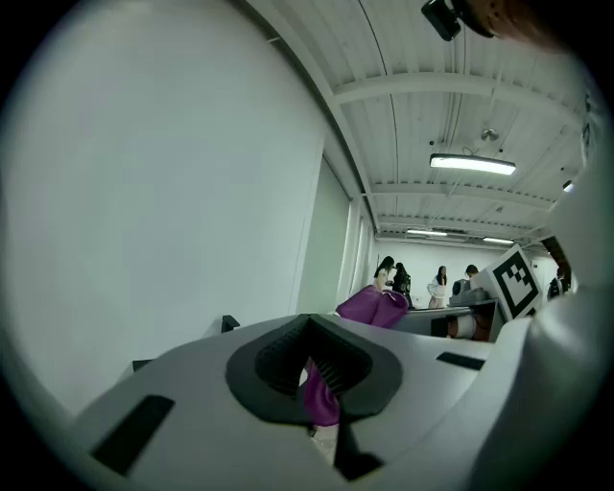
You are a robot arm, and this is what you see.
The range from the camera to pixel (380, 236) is 480.1 cm.
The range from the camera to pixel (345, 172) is 199.2 cm.
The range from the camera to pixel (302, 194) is 105.3 cm.
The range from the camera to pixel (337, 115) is 118.4 cm.
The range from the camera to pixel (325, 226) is 185.5 cm.
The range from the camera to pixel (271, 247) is 83.7 cm.
